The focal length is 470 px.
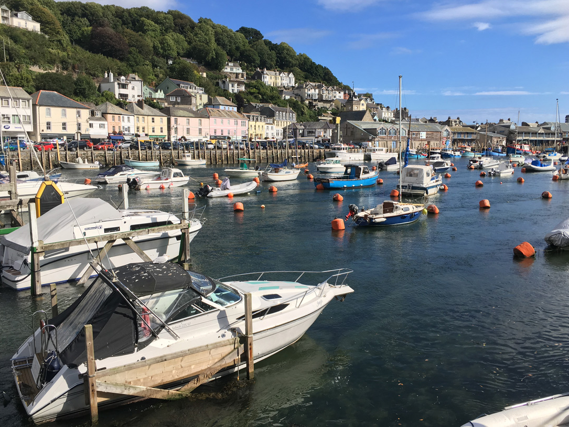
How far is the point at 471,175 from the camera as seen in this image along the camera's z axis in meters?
66.2

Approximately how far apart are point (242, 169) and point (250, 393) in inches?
1915

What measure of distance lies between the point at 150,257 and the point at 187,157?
186ft

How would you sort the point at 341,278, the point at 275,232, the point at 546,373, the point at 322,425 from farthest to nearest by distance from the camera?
1. the point at 275,232
2. the point at 341,278
3. the point at 546,373
4. the point at 322,425

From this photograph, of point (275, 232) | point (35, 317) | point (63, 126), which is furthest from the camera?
point (63, 126)

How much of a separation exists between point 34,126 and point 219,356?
77.2 meters

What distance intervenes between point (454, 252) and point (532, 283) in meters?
4.91

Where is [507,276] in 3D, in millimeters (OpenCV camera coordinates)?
(9101, 2583, 19242)

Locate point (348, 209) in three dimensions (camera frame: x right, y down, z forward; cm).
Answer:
(480, -29, 3511)

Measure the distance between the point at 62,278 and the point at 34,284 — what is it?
110 centimetres

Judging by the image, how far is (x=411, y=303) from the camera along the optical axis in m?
16.2

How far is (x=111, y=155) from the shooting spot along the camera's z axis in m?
65.8

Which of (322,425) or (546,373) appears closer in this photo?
(322,425)

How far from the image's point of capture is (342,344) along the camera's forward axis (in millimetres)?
12958

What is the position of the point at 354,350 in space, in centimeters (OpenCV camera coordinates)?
(190, 371, 1266)

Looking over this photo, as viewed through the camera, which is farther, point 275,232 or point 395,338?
point 275,232

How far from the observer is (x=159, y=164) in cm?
6801

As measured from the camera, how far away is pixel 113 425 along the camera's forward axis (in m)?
9.29

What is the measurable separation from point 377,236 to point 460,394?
643 inches

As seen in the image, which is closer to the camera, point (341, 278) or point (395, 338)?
point (395, 338)

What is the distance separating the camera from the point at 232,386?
10.6 meters

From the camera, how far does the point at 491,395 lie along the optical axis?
10.5 m

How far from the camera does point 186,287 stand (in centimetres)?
1056
